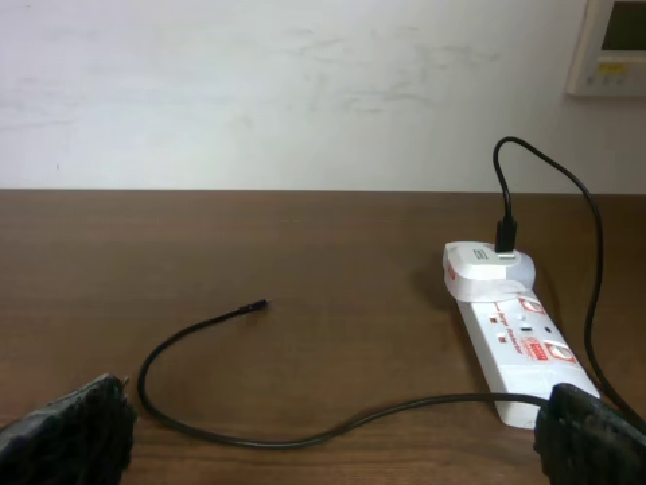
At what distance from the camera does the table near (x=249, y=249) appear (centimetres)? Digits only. 48.8
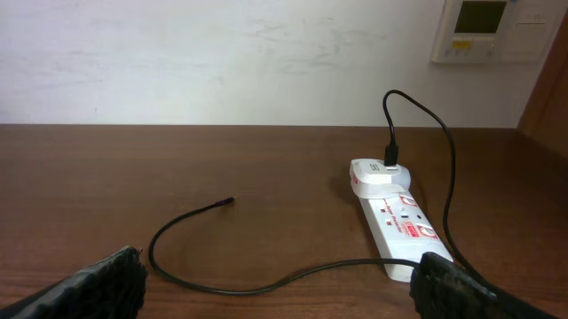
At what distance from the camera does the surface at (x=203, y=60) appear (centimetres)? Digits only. 55.9
